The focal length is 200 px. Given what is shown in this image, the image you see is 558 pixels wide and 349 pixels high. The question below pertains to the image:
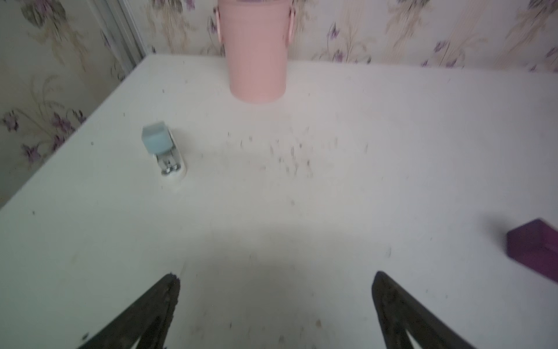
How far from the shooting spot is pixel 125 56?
0.381m

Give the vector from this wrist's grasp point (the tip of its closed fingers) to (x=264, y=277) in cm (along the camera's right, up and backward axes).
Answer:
(-0.9, -2.7, -5.8)

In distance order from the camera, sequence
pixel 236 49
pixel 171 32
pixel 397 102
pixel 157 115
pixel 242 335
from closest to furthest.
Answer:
pixel 242 335, pixel 236 49, pixel 157 115, pixel 397 102, pixel 171 32

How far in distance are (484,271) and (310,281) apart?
143mm

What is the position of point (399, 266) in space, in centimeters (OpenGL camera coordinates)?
(10.1, -7.3, -16.0)

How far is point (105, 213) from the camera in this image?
0.182 meters

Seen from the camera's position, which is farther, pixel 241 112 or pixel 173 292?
pixel 241 112

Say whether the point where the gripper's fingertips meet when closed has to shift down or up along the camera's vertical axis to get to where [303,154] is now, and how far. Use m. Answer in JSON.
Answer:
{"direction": "up", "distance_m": 0.070}

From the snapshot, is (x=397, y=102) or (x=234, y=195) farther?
(x=397, y=102)

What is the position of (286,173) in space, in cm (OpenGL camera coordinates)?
(1.2, -0.2, -21.5)

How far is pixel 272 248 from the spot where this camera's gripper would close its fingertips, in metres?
0.072

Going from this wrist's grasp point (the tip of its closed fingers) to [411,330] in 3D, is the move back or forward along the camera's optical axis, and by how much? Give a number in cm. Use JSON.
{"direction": "back", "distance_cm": 2.7}

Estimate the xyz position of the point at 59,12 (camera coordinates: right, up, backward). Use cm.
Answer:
(-30.5, 21.0, -27.6)

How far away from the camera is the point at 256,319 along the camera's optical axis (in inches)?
5.41

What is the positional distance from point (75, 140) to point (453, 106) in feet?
1.715

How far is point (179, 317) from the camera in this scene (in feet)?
0.450

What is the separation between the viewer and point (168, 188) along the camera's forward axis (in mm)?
200

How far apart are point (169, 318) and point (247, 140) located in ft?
0.609

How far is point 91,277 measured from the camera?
15.1 cm

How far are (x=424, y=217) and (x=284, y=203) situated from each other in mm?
134

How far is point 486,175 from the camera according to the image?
8.62 inches

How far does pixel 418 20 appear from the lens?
359mm

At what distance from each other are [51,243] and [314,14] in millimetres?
455

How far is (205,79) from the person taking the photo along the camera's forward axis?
330mm

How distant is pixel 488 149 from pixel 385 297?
0.921ft

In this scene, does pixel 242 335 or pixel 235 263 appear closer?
pixel 242 335

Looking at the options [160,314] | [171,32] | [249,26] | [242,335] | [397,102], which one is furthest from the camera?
[171,32]
